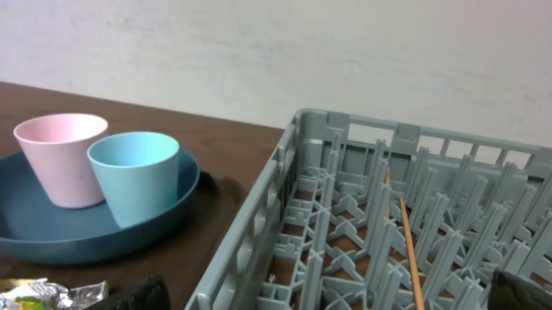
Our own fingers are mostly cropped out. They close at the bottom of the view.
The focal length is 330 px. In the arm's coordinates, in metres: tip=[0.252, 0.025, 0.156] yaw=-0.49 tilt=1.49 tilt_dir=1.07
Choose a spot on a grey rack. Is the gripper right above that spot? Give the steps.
Grey rack: at (551, 227)
Spot straight below the gripper: below the image
Gap right in the image ≈ 0.230 m
Gap up in the image ≈ 0.186 m
Image right, in the arm's axes = (cos(yaw), sin(yaw)) = (cos(-0.49), sin(-0.49)) = (0.882, -0.471)
Image up, in the arm's axes = (-sin(yaw), cos(yaw)) = (0.471, 0.882)
Move = gap right × image right + gap up × image up = 0.230 × (0.882, -0.471) + 0.186 × (0.471, 0.882) = (0.290, 0.056) m
Goal = tip + move = (0.252, 0.025) + (0.290, 0.056) = (0.542, 0.081) m
Length of the move = √(0.290² + 0.056²) = 0.295 m
Lined up (within 0.02 m)? 0.295 ≥ 0.02, so no
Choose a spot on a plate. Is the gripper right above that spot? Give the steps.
Plate: at (102, 242)
Spot straight below the gripper: below the image
Gap right in the image ≈ -0.167 m
Gap up in the image ≈ 0.140 m
Image right, in the arm's axes = (cos(yaw), sin(yaw)) = (cos(-0.49), sin(-0.49)) = (0.882, -0.471)
Image up, in the arm's axes = (-sin(yaw), cos(yaw)) = (0.471, 0.882)
Move = gap right × image right + gap up × image up = -0.167 × (0.882, -0.471) + 0.140 × (0.471, 0.882) = (-0.081, 0.202) m
Goal = tip + move = (0.252, 0.025) + (-0.081, 0.202) = (0.171, 0.227) m
Length of the move = √((-0.081)² + 0.202²) = 0.218 m
Lined up (within 0.02 m)? 0.218 ≥ 0.02, so no
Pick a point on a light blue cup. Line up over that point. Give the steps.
Light blue cup: at (118, 157)
Spot straight below the gripper: below the image
Gap right in the image ≈ -0.197 m
Gap up in the image ≈ 0.231 m
Image right, in the arm's axes = (cos(yaw), sin(yaw)) = (cos(-0.49), sin(-0.49)) = (0.882, -0.471)
Image up, in the arm's axes = (-sin(yaw), cos(yaw)) = (0.471, 0.882)
Move = gap right × image right + gap up × image up = -0.197 × (0.882, -0.471) + 0.231 × (0.471, 0.882) = (-0.065, 0.297) m
Goal = tip + move = (0.252, 0.025) + (-0.065, 0.297) = (0.187, 0.322) m
Length of the move = √((-0.065)² + 0.297²) = 0.304 m
Lined up already (within 0.02 m)? 0.304 ≥ 0.02, so no
